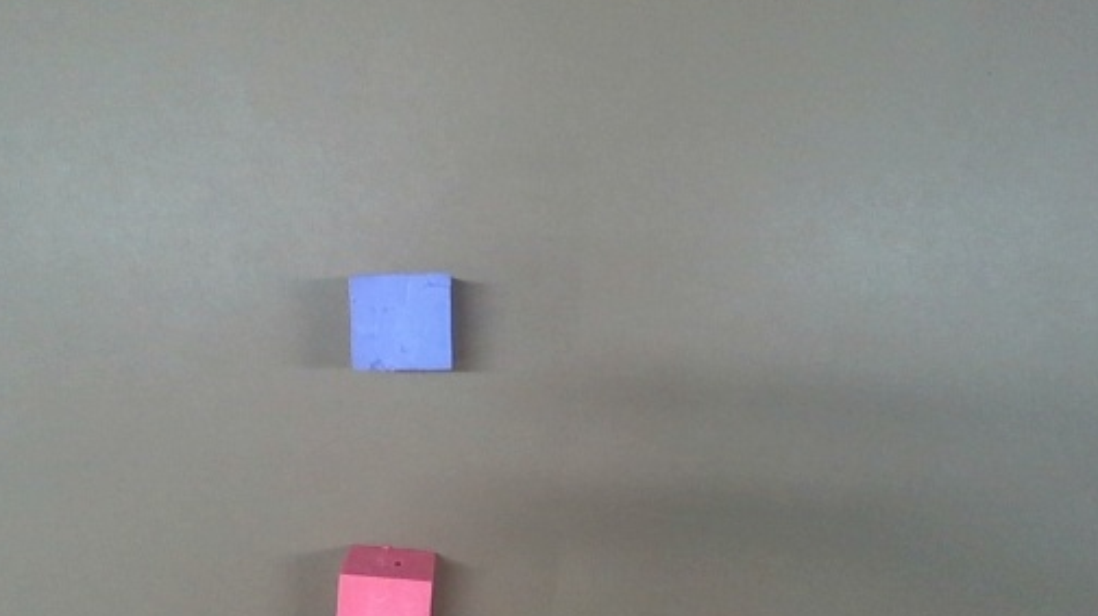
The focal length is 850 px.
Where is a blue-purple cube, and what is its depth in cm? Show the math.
Location: (401, 310)
Edge pixels: (351, 323), (452, 323)
Size in pixels = 452 − 351 = 101 px
Actual size ≈ 6.1 cm
Distance from the camera = focal length × actual size ÷ size in pixels = 850 × 6.1 ÷ 101 = 51.3 cm
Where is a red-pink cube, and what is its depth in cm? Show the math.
Location: (386, 582)
Edge pixels: (339, 602), (430, 609)
Size in pixels = √((430 − 339)² + (609 − 602)²) = 91 px
Actual size ≈ 5.9 cm
Distance from the camera = focal length × actual size ÷ size in pixels = 850 × 5.9 ÷ 91 = 55.1 cm
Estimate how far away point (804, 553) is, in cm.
60.2
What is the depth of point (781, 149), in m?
0.566
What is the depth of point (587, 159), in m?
0.565
